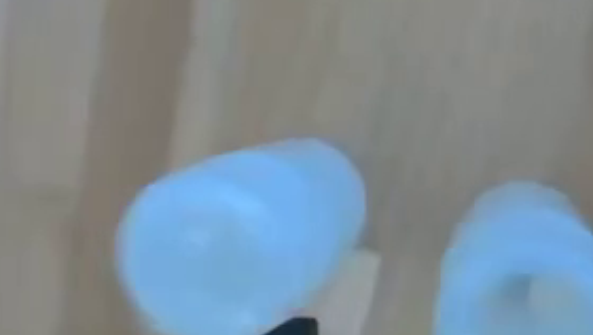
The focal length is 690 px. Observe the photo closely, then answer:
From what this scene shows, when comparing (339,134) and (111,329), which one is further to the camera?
(111,329)

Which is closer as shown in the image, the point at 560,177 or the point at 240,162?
the point at 240,162

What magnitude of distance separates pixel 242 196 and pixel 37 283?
0.530ft

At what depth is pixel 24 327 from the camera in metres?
0.258

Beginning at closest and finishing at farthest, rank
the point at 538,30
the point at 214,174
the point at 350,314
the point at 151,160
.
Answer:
the point at 214,174
the point at 538,30
the point at 350,314
the point at 151,160

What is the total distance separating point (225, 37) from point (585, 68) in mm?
87

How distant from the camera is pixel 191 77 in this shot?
0.181 metres

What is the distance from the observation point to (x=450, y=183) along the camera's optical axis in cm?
16.7

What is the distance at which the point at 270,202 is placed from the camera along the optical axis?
121 mm

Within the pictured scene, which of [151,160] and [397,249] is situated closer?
[397,249]

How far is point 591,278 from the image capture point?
0.104m

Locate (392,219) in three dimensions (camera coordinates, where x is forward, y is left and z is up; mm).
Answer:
(172, -25, -13)

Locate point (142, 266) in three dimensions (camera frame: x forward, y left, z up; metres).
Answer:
(0.122, 0.026, -0.017)

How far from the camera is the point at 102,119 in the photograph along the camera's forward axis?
23.9 centimetres

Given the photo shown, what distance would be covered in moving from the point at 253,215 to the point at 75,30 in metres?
0.144

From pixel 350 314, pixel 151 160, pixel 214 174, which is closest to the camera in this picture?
pixel 214 174

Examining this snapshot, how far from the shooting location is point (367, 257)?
17.4 centimetres

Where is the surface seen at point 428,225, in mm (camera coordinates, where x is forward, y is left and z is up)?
(169, -33, -15)

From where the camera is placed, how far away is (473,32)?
0.528 feet

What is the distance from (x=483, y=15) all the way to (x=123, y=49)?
0.122 metres

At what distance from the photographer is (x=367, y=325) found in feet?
0.580

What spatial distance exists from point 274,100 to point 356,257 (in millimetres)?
44
